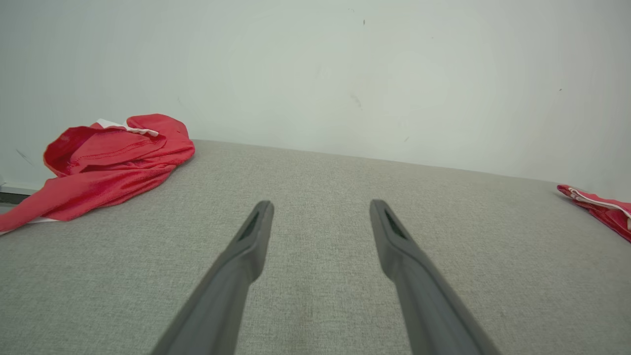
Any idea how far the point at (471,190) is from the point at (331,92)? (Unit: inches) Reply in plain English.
The distance is about 14.6 in.
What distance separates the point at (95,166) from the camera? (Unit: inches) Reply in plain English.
It's 10.6 in away.
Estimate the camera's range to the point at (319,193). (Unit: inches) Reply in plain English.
I'd estimate 12.8 in.
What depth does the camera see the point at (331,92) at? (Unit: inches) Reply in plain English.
It's 23.6 in away.
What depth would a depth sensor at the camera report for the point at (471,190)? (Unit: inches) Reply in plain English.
Maybe 15.8 in.
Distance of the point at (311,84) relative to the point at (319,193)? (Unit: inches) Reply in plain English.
Around 13.9 in.
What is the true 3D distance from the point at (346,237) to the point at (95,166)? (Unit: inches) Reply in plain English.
It's about 11.5 in.
